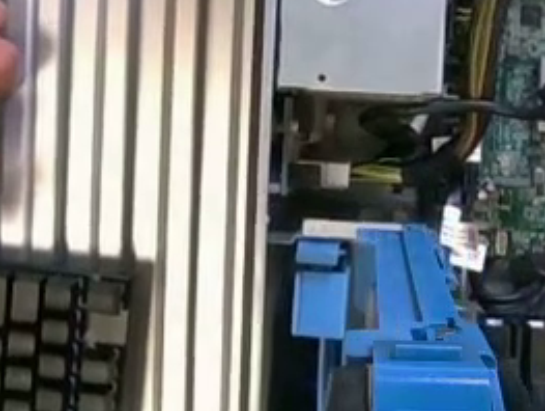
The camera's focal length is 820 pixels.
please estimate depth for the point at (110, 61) The point at (110, 61) lies at roughly 48.9 centimeters from the camera.
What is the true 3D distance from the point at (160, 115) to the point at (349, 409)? The segment joining the point at (160, 115) and the point at (349, 409) has a length of 37.6 centimeters.
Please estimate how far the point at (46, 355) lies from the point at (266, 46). As the crow flies, the point at (46, 355) to the point at (266, 46) is 24.6 centimeters.
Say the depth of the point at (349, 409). The estimated depth of the point at (349, 409) from the camera is 12.9 centimeters.
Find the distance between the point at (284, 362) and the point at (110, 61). From the point at (284, 362) to the point at (110, 61) it is 21.8 centimeters.
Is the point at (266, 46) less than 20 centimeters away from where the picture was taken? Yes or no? No
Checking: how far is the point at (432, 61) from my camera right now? Seen from the camera, the point at (432, 61) lies at a depth of 30.1 centimeters.
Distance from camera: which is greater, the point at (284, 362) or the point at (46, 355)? Ranking the point at (284, 362) and the point at (46, 355) by depth, the farther comes out as the point at (46, 355).
